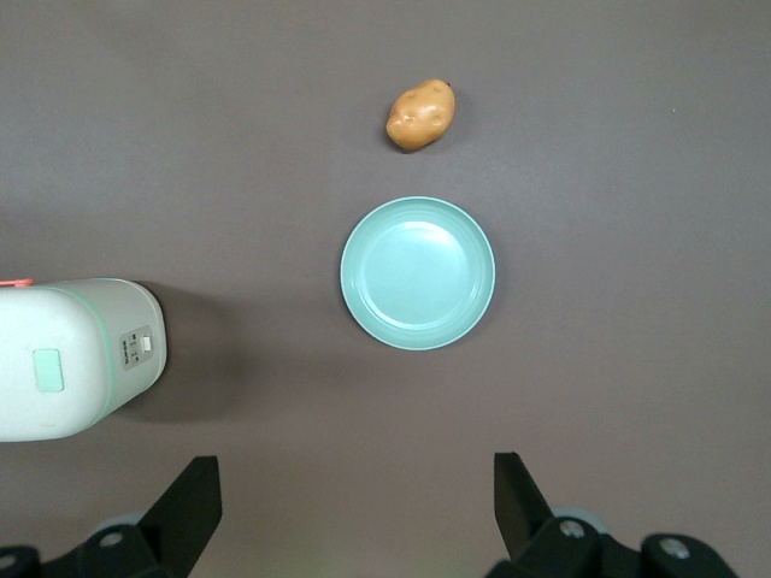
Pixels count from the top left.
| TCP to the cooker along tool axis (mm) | 300 |
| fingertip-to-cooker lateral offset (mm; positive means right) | -310 |
